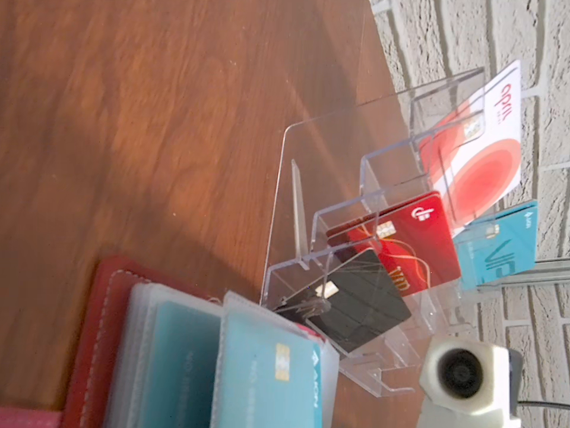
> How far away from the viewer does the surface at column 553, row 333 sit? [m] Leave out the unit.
0.76
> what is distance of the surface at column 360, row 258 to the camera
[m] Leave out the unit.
0.18
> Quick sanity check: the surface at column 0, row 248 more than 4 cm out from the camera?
yes
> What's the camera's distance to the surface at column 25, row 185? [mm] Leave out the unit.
96
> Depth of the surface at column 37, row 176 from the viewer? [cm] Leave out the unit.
10
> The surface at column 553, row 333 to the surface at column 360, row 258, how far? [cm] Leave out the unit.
78
